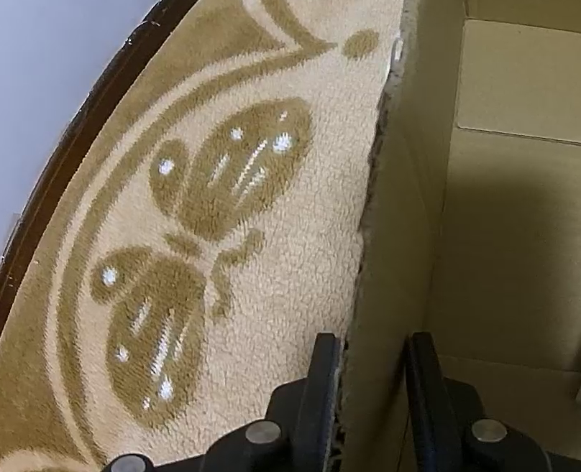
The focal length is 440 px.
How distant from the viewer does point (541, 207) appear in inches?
6.23

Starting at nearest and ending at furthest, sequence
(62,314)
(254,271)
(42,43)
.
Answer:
(254,271), (62,314), (42,43)

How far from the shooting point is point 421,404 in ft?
0.269

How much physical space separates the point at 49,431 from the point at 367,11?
1.116 ft

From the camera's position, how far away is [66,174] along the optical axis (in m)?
0.992

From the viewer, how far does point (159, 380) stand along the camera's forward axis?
22.2 cm

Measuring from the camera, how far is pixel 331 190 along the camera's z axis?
0.213 meters

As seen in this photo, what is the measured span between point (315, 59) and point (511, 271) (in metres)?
0.168

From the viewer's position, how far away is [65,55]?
0.881m

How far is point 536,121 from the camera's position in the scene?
6.65 inches

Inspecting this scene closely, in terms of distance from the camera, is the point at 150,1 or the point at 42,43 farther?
the point at 150,1

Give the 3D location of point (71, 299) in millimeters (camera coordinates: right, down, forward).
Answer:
(-149, 42, 271)

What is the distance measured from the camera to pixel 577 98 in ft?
0.540

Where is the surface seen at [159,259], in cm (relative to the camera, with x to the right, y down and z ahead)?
(-7.5, 1.3, 24.7)

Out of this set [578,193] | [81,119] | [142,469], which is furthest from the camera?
[81,119]

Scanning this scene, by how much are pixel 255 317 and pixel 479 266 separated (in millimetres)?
104

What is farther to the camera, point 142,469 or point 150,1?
point 150,1

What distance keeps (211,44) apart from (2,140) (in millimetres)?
813

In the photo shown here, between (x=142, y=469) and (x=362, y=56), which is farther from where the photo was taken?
(x=362, y=56)

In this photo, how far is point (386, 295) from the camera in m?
0.088

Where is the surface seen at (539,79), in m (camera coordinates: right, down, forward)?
(0.113, -0.074, 0.174)

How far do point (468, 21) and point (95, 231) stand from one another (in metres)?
0.260

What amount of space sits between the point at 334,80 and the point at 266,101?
0.043 m
